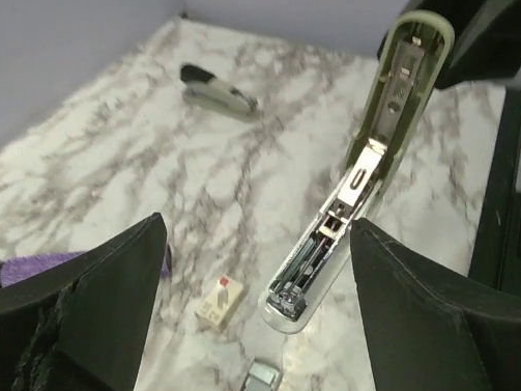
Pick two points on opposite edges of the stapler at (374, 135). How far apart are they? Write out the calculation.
Actual size ≈ 17.3 cm
Edges: (281, 331), (434, 13)
Apparent size = sqrt((434 - 281)^2 + (331 - 13)^2) = 353 px
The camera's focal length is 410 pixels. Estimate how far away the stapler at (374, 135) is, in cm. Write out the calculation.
Distance = focal length * actual size / apparent size = 410 * 17.3 / 353 = 20.1 cm
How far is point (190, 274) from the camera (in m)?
0.482
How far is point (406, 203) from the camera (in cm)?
53.8
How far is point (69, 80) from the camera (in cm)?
73.9
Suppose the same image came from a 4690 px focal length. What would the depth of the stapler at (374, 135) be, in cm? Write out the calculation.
Distance = focal length * actual size / apparent size = 4690 * 17.3 / 353 = 229.8 cm
